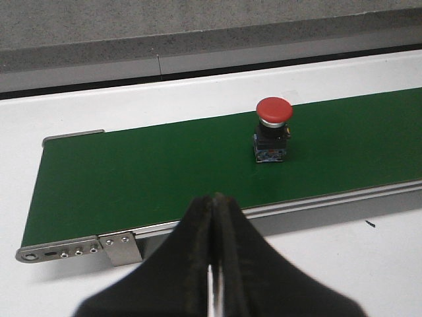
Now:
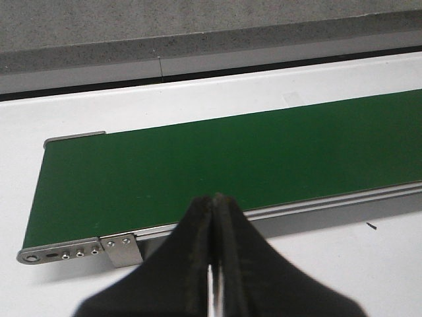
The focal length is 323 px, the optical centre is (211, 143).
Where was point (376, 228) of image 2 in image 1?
[374, 226]
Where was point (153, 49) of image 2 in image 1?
[151, 48]
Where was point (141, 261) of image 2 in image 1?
[140, 259]
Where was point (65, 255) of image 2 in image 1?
[64, 254]
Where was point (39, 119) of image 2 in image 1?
[38, 118]
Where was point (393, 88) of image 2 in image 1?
[393, 86]
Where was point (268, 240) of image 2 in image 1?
[267, 239]
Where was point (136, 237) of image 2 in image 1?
[134, 235]
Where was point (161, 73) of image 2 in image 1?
[160, 72]
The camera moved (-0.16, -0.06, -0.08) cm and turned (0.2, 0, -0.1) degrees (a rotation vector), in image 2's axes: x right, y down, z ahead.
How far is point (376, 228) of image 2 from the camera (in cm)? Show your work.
Same point in image 1: (374, 226)
Lens distortion: small
Without the rotation = (374, 226) rotated by (-0.2, 0, 0.1) degrees = (374, 227)
Shift in x = 374 - 376 = -2 px, too small to triangulate
Depth by eye ≈ 40.0 cm
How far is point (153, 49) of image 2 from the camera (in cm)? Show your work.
Same point in image 1: (151, 48)
Lens distortion: small
Without the rotation = (151, 48) rotated by (-0.2, 0, 0.1) degrees = (151, 49)
Shift in x = 151 - 153 = -2 px, too small to triangulate
Depth by eye ≈ 55.7 cm
